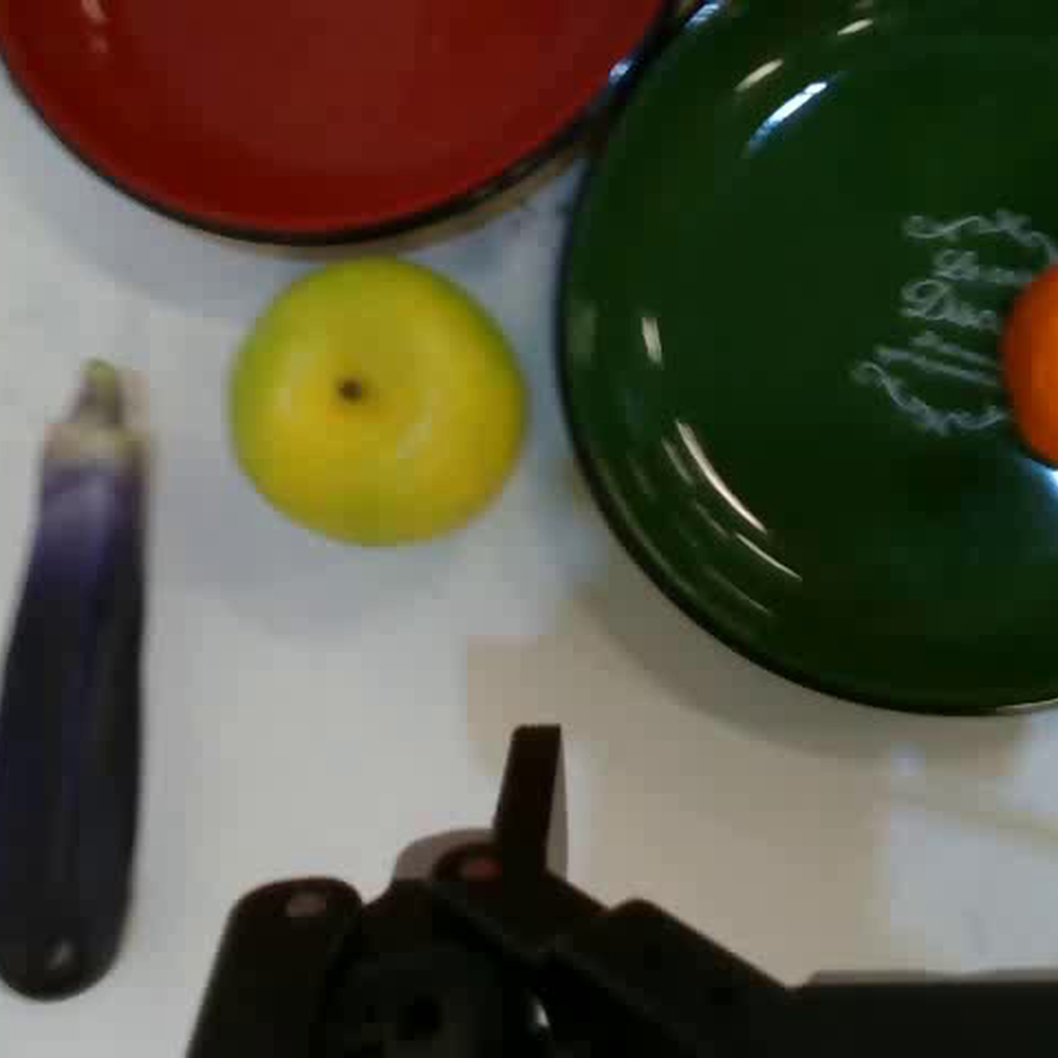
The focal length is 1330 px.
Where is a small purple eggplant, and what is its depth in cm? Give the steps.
Pixel: (65, 708)
Edges: (43, 1000), (94, 363)
Apparent size = sqrt((94 - 43)^2 + (1000 - 363)^2) = 639 px
Actual size ≈ 20.9 cm
Depth = focal length * actual size / apparent size = 1330 * 20.9 / 639 = 43.5 cm
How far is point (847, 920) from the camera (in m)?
0.403
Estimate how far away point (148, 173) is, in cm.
41.4
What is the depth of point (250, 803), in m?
0.442
